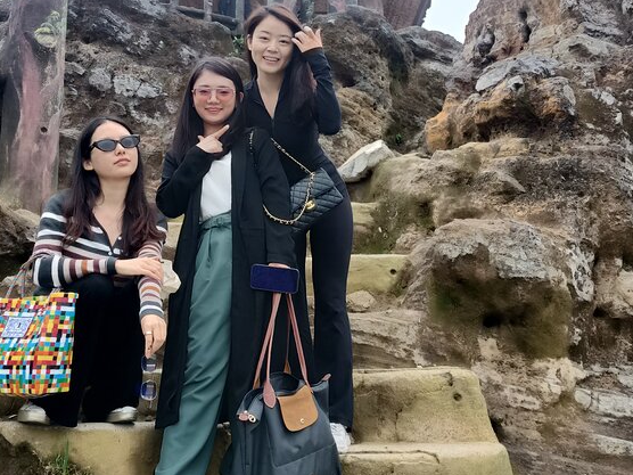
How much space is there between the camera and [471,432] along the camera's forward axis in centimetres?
253

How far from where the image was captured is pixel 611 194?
362cm

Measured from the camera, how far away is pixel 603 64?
14.3 feet

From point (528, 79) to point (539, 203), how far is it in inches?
47.1

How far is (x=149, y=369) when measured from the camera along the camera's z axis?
7.06 feet

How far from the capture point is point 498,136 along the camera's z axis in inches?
184

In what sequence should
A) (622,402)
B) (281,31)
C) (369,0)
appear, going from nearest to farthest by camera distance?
(281,31), (622,402), (369,0)

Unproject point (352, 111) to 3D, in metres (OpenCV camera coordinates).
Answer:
(0.46, -1.63, 7.77)

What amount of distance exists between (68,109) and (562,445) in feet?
20.4

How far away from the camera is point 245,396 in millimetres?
1970

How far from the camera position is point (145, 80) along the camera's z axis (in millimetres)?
7460

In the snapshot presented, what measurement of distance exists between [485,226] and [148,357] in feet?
6.94

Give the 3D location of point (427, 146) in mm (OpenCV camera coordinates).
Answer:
(1082, -888, 5873)

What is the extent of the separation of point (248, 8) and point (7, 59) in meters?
11.4

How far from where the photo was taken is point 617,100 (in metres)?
4.08

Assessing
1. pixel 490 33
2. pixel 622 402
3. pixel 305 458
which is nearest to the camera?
pixel 305 458

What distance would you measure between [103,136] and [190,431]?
1184mm

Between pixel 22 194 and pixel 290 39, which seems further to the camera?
pixel 22 194

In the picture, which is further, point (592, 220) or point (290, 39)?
point (592, 220)

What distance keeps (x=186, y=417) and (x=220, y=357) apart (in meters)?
0.23

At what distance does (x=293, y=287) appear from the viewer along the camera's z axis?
6.90 feet

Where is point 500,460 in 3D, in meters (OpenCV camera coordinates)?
(0.70, 0.84, 2.27)

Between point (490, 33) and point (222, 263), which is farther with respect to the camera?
point (490, 33)
